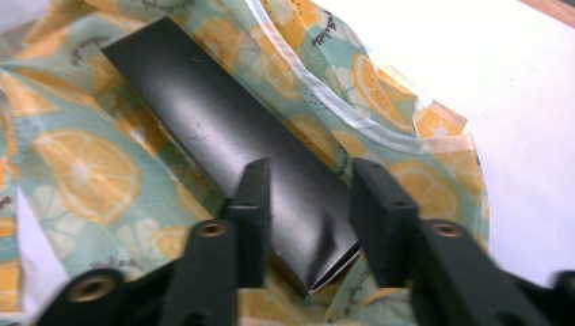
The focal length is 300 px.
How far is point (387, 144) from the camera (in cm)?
13.3
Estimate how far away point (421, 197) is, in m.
0.13
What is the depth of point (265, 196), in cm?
8.3
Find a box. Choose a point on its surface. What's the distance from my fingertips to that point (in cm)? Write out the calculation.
Where the fingertips would meet: at (310, 179), depth ~ 11.2 cm
Box: at (224, 128), depth ~ 15.9 cm
Forward = object depth - fingertip depth = 15.9 - 11.2 = 4.7 cm
Right of the fingertips ~ -4.2 cm
Down from the fingertips ~ -2.5 cm
Total distance = sqrt(forward**2 + right**2 + down**2) = sqrt(4.7**2 + (-4.2)**2 + (-2.5)**2) = 6.8 cm
